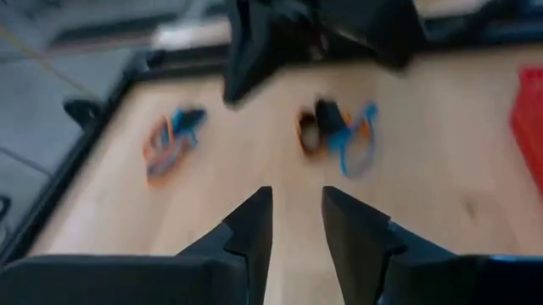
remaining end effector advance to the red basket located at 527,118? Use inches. 5.9 inches
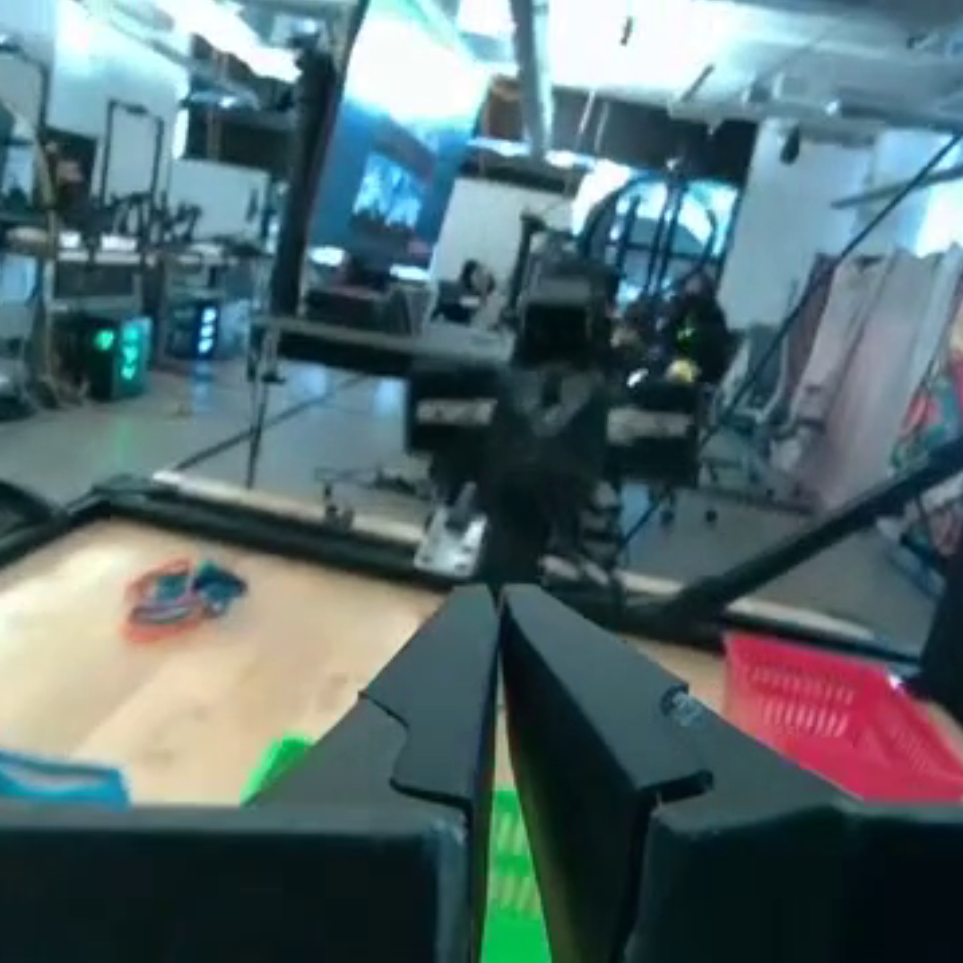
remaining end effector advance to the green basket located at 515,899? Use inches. 7.4 inches
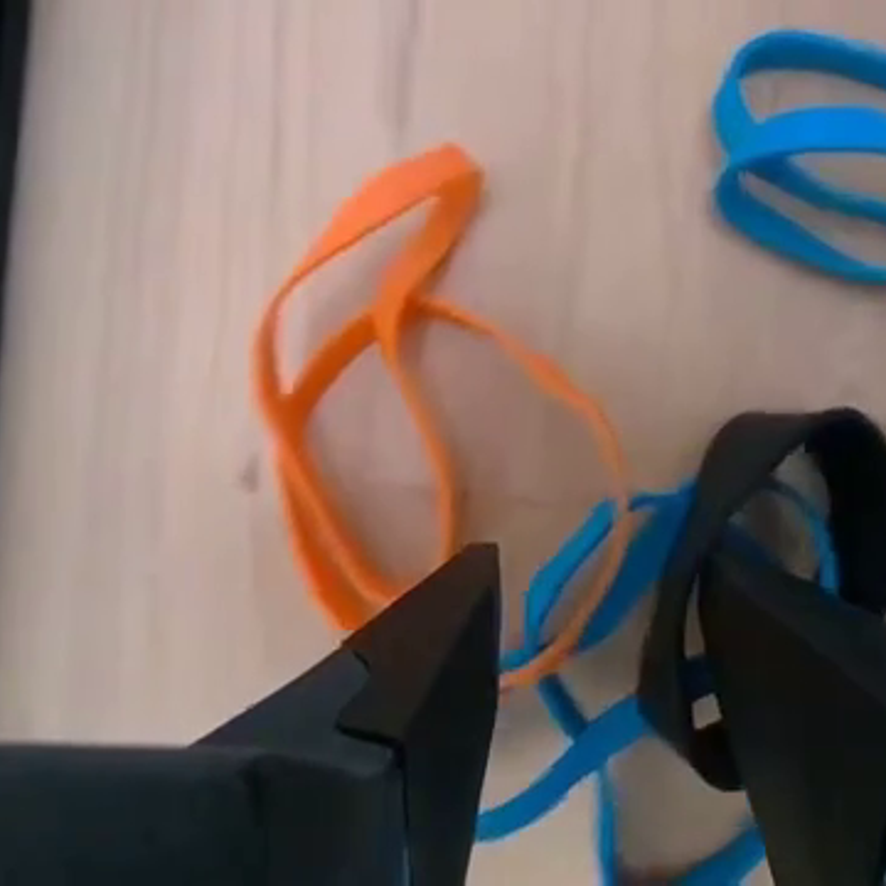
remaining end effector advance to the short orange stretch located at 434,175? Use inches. 1.2 inches
